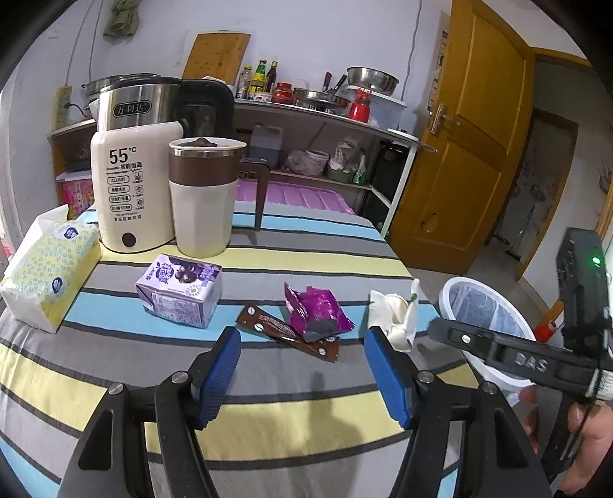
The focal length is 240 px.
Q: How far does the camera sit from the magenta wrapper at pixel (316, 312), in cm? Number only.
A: 19.8
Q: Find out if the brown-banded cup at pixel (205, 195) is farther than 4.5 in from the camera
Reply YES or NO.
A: YES
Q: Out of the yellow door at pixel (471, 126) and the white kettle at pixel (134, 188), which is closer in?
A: white kettle
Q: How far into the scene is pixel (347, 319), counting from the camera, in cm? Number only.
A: 23.6
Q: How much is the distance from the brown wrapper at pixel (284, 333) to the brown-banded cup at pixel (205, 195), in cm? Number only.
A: 16.2
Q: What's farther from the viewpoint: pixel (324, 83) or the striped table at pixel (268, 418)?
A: pixel (324, 83)
